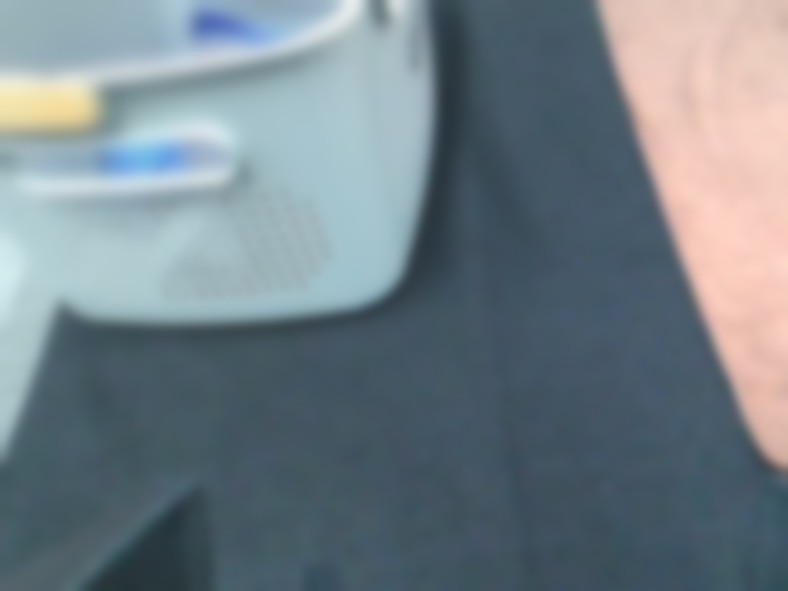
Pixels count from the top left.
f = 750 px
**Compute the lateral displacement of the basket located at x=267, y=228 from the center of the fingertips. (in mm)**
left by 112

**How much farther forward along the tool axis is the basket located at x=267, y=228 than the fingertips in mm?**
307

